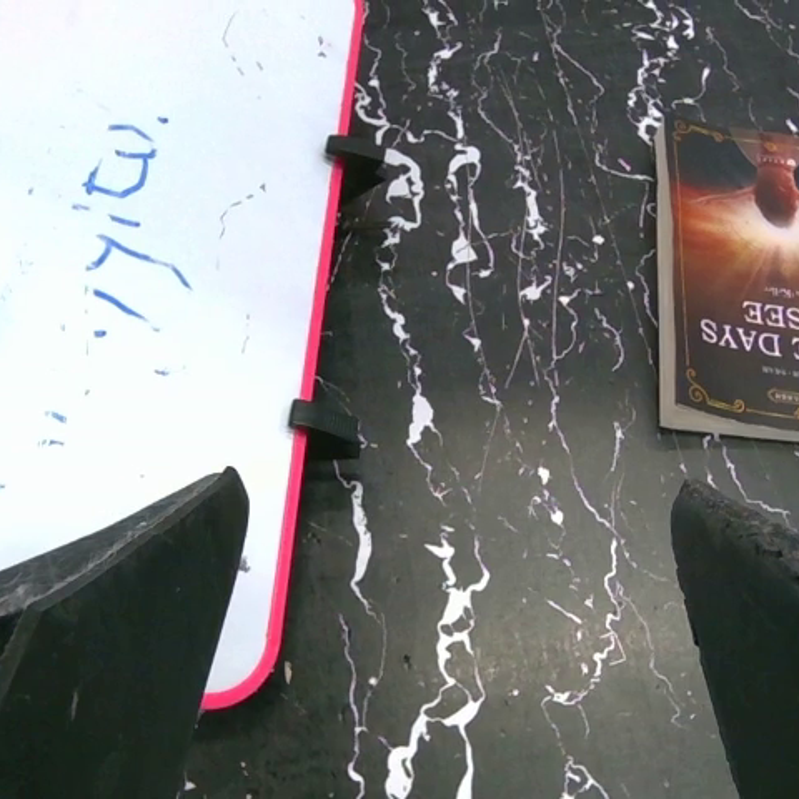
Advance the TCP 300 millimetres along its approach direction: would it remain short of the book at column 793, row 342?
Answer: No.
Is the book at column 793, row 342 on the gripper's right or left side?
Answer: Right.
